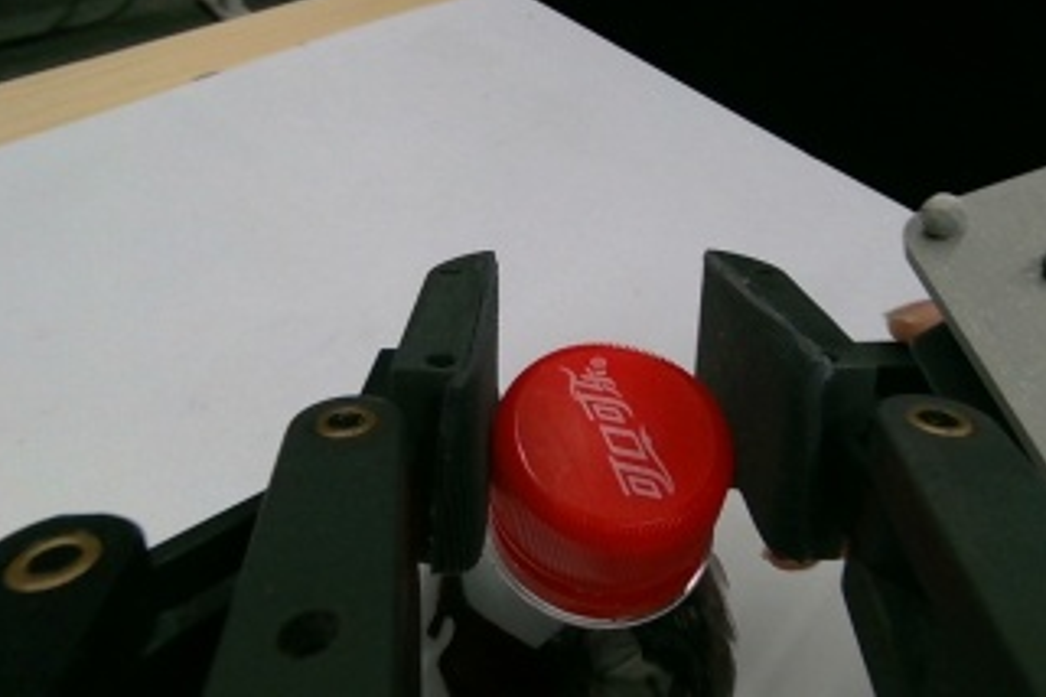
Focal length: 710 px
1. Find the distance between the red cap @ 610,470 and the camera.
Approximately 3.2 inches.
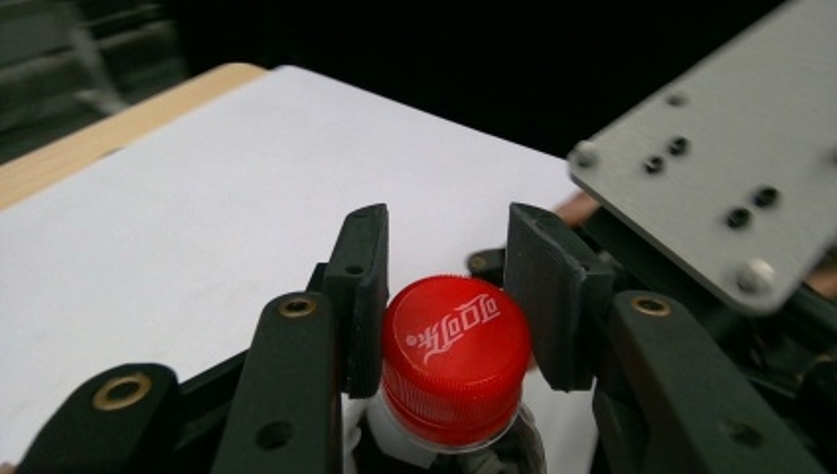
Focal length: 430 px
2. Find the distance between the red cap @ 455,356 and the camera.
Approximately 3.4 inches.
